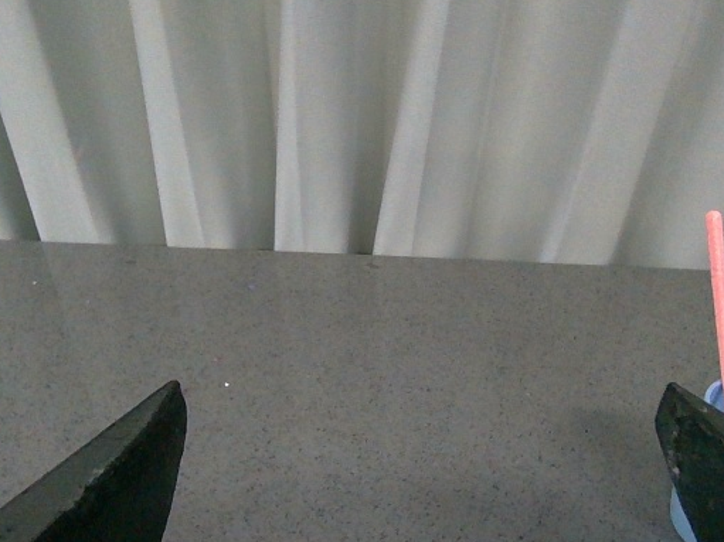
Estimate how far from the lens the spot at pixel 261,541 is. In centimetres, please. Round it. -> around 36 centimetres
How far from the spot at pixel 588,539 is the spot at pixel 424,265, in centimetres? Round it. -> around 36 centimetres
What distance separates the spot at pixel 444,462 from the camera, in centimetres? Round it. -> around 42 centimetres
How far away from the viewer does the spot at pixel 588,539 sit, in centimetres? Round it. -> around 36 centimetres
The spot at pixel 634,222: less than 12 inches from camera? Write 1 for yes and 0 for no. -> 0
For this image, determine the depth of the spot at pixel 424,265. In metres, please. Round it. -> around 0.67 metres
